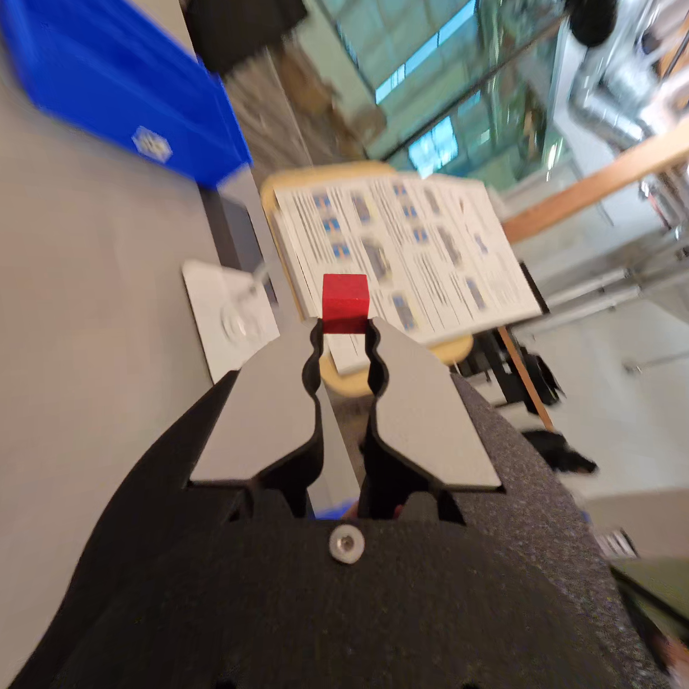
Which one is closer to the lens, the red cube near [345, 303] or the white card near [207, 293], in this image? It looks like the red cube is nearer.
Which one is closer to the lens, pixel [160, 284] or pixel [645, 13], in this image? It looks like pixel [160, 284] is nearer.
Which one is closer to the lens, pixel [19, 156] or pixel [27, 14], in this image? It looks like pixel [19, 156] is nearer.
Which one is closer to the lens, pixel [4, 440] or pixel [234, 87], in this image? It looks like pixel [4, 440] is nearer.
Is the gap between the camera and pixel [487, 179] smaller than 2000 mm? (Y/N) N
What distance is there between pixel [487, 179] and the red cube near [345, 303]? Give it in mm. I get 5820 mm.
